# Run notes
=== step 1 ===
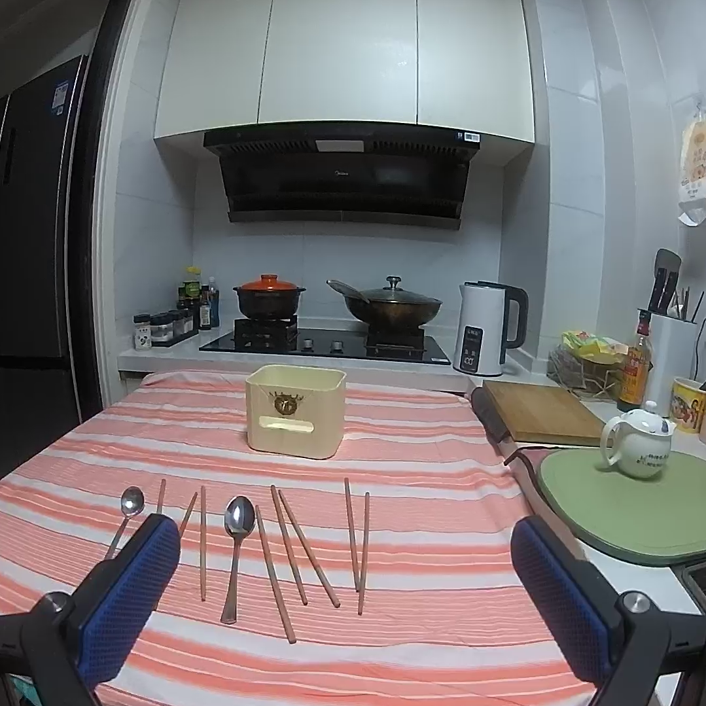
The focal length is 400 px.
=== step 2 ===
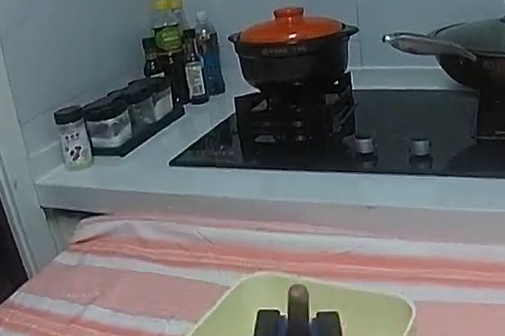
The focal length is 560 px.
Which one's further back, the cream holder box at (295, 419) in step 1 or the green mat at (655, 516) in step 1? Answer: It's the cream holder box.
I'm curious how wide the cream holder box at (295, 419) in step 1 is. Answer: I'd say 0.169 m.
